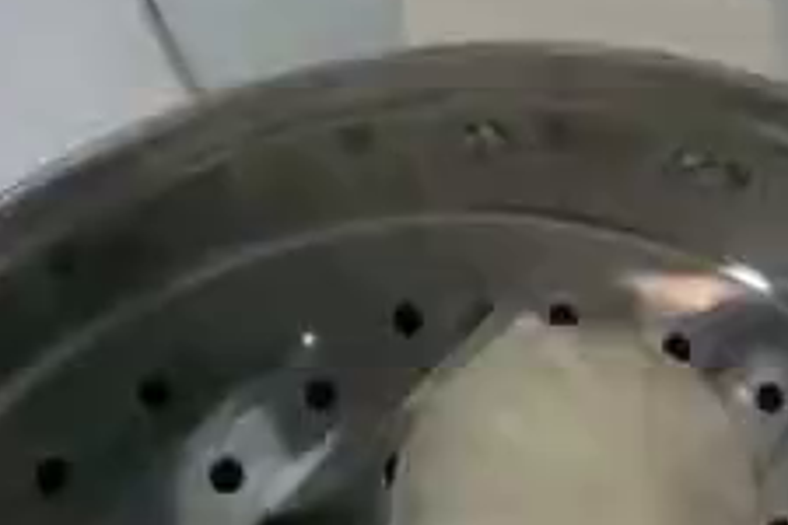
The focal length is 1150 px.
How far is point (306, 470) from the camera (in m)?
0.232
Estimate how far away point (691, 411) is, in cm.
21.1
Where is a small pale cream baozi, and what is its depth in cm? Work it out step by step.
Pixel: (576, 477)
Opposite edges: (396, 468), (756, 463)
Size in pixels = √((756 − 396)² + (468 − 463)²) = 360 px
True size ≈ 6.6 cm
Depth = focal length × true size / size in pixels = 1150 × 6.6 / 360 = 21.1 cm
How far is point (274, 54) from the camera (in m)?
0.413
